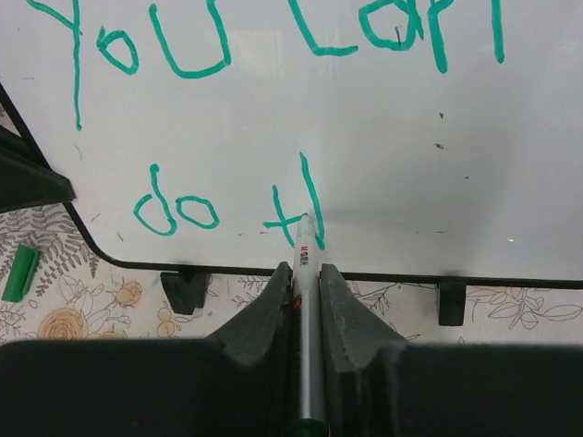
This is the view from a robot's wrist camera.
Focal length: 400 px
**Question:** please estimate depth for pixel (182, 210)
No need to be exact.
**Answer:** Around 22cm

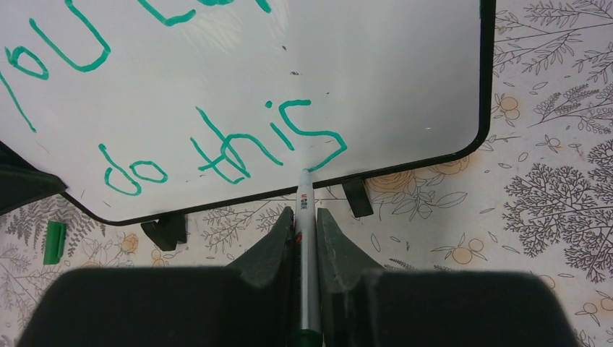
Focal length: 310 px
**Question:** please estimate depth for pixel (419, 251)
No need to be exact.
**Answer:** Around 21cm

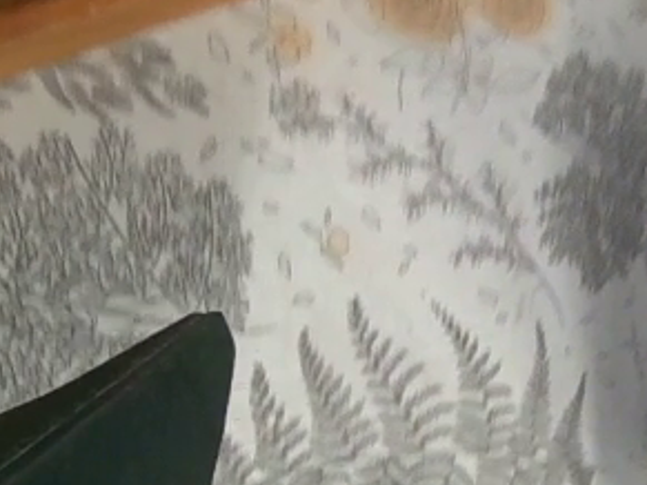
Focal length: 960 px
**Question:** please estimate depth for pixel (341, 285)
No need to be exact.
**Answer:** Around 31cm

